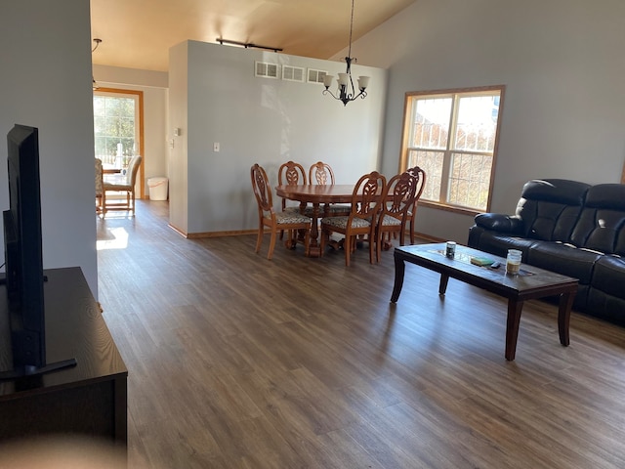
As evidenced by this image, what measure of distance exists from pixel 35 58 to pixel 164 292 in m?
1.96

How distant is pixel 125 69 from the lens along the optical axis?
8641 millimetres

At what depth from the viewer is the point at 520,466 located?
2078 millimetres

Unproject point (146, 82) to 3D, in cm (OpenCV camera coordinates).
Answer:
(-307, -282, 890)

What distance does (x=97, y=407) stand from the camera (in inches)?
52.6

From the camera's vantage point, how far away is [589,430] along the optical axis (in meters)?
2.37

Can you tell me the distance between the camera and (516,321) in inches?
119

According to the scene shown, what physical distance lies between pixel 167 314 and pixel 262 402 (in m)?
1.39

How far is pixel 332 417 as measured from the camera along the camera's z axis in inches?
93.1

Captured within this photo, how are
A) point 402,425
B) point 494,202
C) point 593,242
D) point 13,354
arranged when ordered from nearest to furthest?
1. point 13,354
2. point 402,425
3. point 593,242
4. point 494,202

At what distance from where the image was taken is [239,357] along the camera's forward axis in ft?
9.66

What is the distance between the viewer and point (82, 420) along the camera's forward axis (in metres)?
1.33

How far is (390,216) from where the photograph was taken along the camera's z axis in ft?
19.1

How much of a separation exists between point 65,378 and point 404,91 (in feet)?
21.9

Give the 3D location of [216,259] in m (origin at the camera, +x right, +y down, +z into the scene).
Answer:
(-1.04, 0.27, 5.20)

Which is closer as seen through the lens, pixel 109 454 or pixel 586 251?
pixel 109 454

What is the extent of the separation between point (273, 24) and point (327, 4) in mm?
849

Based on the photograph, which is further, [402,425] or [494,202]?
[494,202]

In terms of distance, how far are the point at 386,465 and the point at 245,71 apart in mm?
5305

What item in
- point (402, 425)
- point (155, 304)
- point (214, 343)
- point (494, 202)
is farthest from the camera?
point (494, 202)

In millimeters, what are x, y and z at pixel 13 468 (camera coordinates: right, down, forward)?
(-778, 608, 1246)

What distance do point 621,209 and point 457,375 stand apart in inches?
108

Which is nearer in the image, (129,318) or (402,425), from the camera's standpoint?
(402,425)
